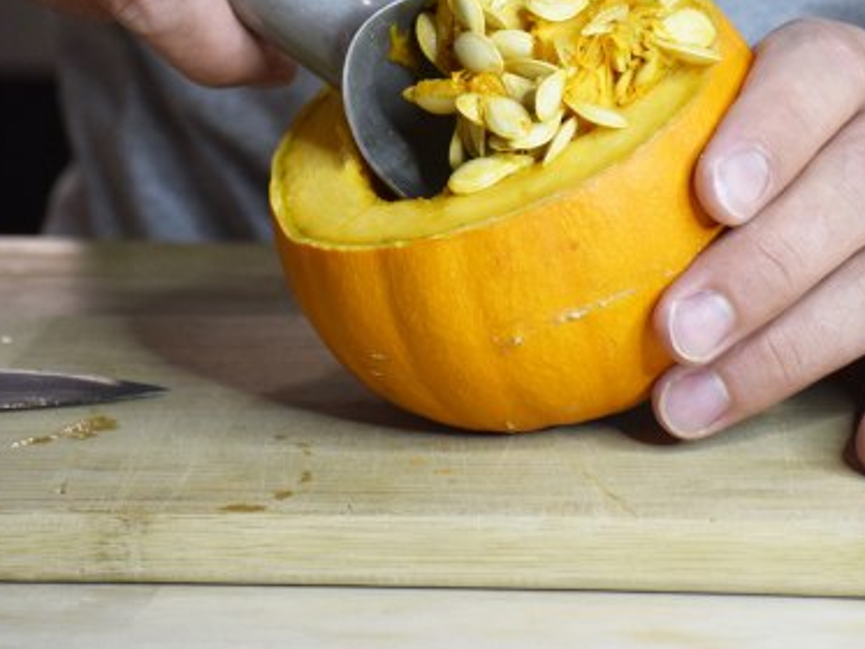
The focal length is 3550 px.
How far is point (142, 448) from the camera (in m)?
0.797
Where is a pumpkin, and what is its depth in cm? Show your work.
Location: (506, 258)
Endpoints: (307, 318), (692, 198)
Size in the image = sqrt((692 - 307)^2 + (318 - 198)^2) = 403 px
Actual size: about 8.8 cm
Depth = focal length * actual size / size in the image = 3550 * 8.8 / 403 = 77.5 cm
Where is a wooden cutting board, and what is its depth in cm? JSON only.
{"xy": [580, 494], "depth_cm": 75.9}
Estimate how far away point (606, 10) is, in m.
0.787
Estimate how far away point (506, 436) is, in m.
0.802
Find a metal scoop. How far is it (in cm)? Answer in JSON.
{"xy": [316, 22], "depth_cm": 79.8}
